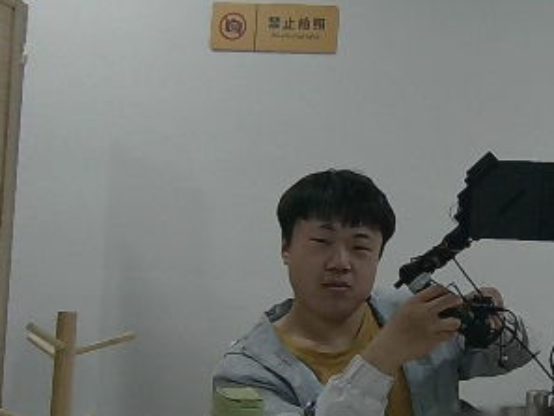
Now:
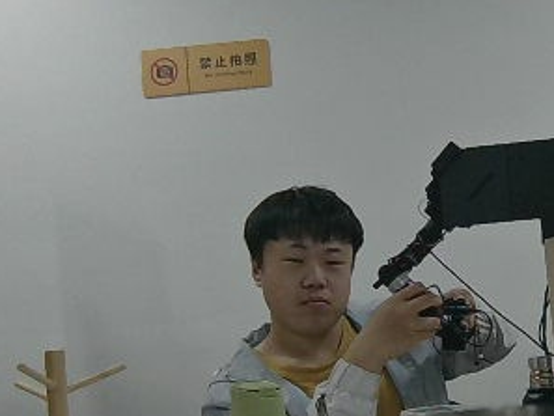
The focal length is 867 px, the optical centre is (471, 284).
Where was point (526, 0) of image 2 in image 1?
out of view
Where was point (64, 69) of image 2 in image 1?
[136, 12]
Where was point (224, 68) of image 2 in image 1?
[292, 30]
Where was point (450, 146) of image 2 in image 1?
[487, 156]
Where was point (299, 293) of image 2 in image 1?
[322, 275]
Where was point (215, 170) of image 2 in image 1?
[269, 132]
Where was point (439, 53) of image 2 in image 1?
[506, 43]
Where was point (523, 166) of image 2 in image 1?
out of view
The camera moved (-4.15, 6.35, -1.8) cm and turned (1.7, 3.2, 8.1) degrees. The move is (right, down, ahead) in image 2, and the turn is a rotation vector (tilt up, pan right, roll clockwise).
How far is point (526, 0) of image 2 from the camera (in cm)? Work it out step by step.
Match in image 1: out of view, so can't triangulate
Depth ~ 271.5 cm
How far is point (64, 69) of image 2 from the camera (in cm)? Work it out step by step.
Match in image 1: (136, 12)
Lens distortion: small
With the camera's turn undone = (136, 12) rotated by (-1.7, -3.2, -8.1) degrees = (48, 88)
Shift in y = 88 - 69 = 19 px
Pixels from centre = 88 - 284 = -196 px
Depth = (focal length * move down - pixels from centre * move ahead) / shift = (867 * 6.35 - (-196) * (-1.8)) / 19 = (5505.45 - 352.8) / 19 = 5152.65 / 19 = 271.2 cm
